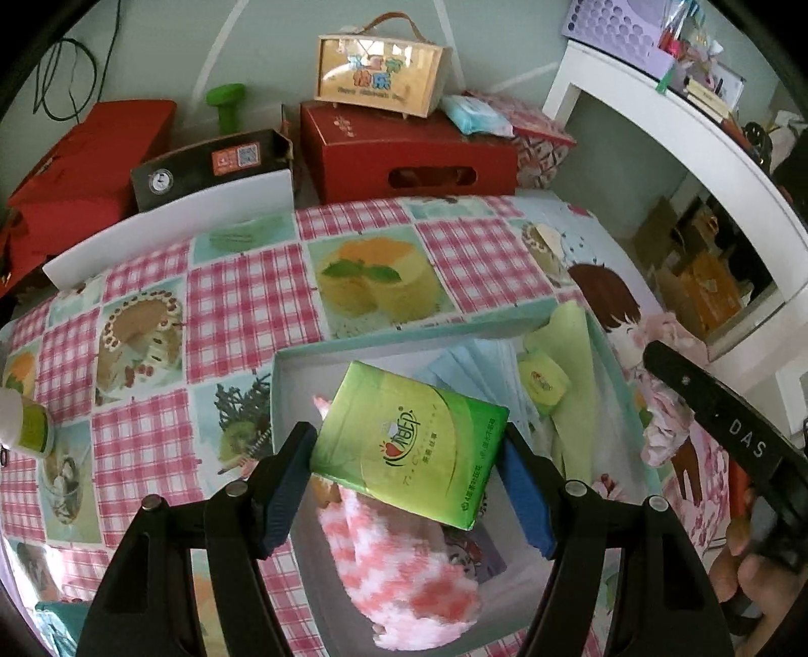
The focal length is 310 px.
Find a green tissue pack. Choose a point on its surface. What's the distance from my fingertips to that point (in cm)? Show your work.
Where the fingertips would meet: at (402, 428), depth ≈ 13.1 cm
Green tissue pack: at (408, 443), depth ≈ 10.1 cm
Forward = object depth - fingertip depth = 10.1 - 13.1 = -3.0 cm
Right of the fingertips ≈ 0.2 cm
Down from the fingertips ≈ -0.3 cm
Straight-line distance = √(forward² + right² + down²) = √((-3.0)² + 0.2² + (-0.3)²) = 3.0 cm
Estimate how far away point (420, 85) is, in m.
0.348
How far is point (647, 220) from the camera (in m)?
1.147
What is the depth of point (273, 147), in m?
0.287
